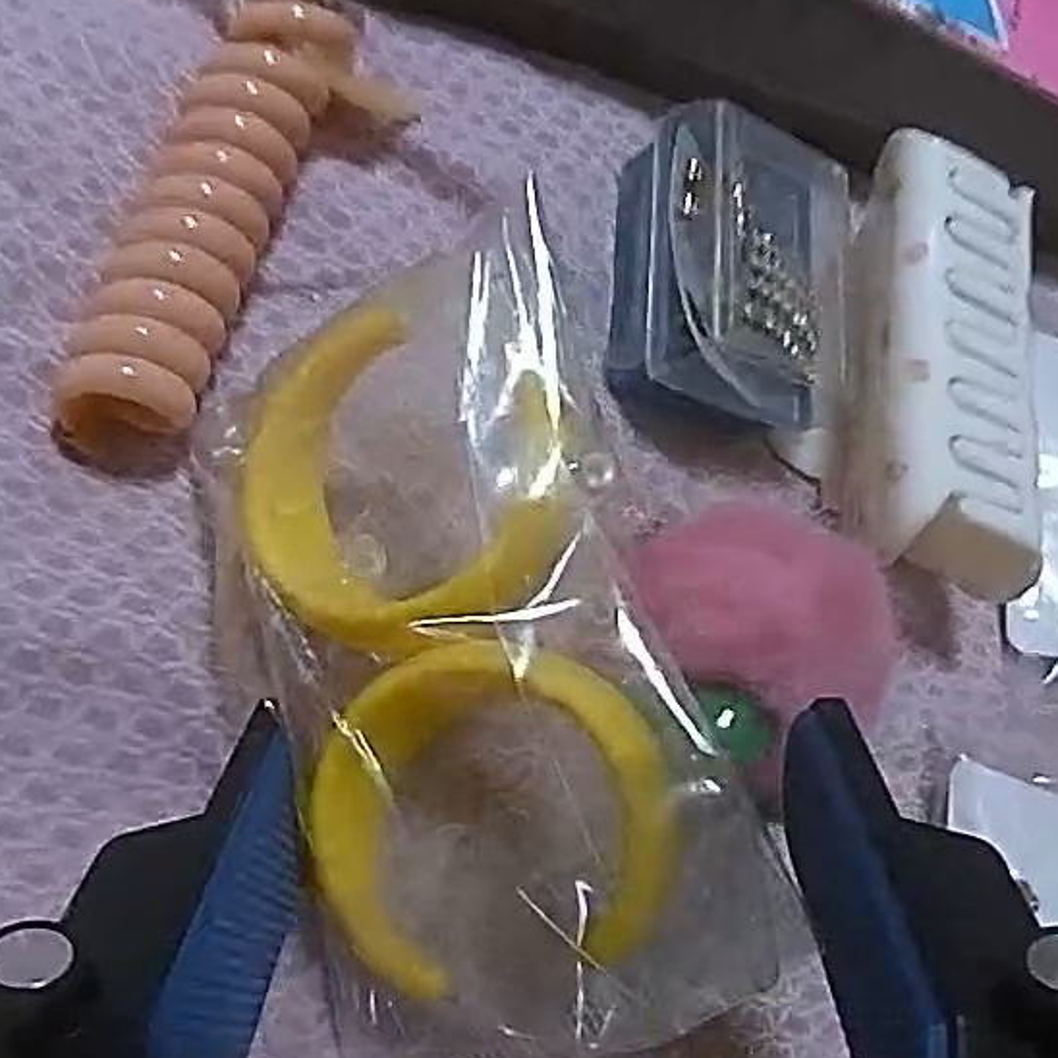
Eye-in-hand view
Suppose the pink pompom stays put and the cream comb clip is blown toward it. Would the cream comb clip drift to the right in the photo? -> no
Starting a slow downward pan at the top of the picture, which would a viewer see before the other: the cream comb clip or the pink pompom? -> the cream comb clip
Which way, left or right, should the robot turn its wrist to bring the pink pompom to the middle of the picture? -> right
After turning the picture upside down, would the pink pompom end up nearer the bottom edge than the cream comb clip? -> no
